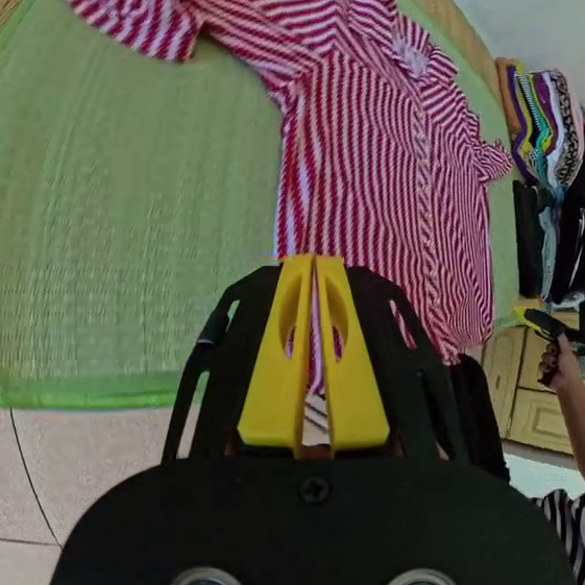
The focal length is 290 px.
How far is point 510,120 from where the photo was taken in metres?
0.701

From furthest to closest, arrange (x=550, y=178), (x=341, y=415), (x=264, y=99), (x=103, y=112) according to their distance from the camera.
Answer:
1. (x=550, y=178)
2. (x=264, y=99)
3. (x=103, y=112)
4. (x=341, y=415)

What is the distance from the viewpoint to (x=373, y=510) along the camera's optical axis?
4.5 cm

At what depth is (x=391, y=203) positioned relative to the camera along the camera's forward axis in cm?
35.0

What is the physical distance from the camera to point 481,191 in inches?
20.82

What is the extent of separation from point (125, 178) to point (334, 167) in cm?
20.4

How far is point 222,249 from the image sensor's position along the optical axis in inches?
9.36

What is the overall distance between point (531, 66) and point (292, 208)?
48.79 inches

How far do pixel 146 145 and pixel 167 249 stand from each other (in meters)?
0.084

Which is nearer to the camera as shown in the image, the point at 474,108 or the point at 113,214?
the point at 113,214

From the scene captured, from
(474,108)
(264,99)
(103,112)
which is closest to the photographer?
(103,112)

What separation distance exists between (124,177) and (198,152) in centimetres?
6.4

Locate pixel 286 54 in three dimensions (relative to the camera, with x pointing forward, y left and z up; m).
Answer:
(0.245, 0.012, 0.247)

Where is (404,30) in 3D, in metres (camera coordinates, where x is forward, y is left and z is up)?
(0.358, -0.187, 0.454)

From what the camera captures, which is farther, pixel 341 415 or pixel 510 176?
pixel 510 176

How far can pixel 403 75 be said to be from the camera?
365 mm

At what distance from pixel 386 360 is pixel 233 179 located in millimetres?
211

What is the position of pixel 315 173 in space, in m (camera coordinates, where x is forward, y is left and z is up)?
(0.278, -0.022, 0.119)

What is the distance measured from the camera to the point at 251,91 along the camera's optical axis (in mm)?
239

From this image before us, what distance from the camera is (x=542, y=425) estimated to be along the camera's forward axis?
1.220 meters

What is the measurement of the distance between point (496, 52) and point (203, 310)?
1.256 meters

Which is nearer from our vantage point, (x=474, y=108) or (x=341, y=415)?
(x=341, y=415)

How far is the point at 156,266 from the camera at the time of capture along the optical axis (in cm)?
20.9
